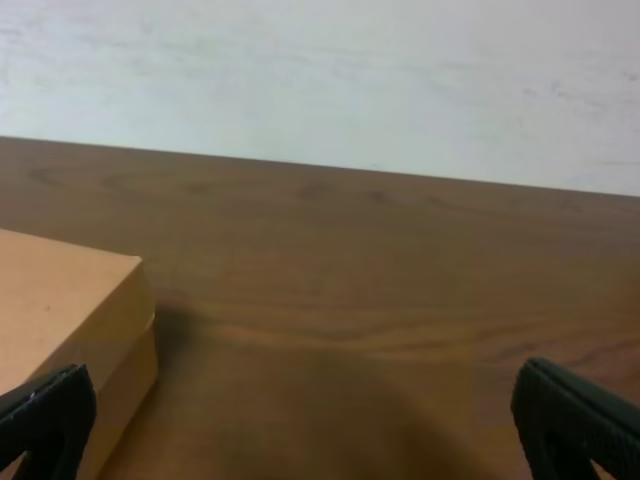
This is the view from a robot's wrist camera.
[request] I need to know whether the box at pixel 6,304 is less than 23 centimeters from the hand's fingertips. Yes or no?
[reply] Yes.
